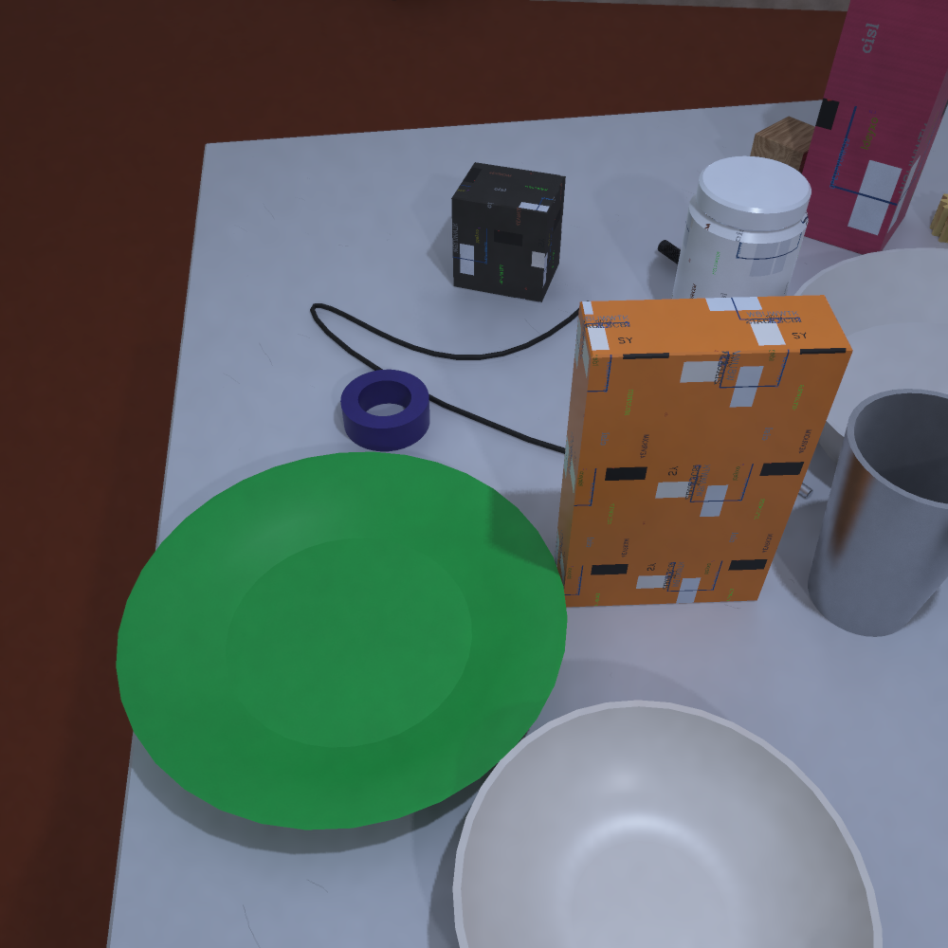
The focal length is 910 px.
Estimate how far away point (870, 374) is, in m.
0.578
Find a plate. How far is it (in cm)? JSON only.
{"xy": [341, 640], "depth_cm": 44.3}
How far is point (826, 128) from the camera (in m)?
0.637
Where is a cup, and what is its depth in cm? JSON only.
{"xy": [884, 522], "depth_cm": 38.5}
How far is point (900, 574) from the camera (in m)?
0.404
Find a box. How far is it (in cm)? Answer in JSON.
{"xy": [690, 443], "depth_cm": 37.7}
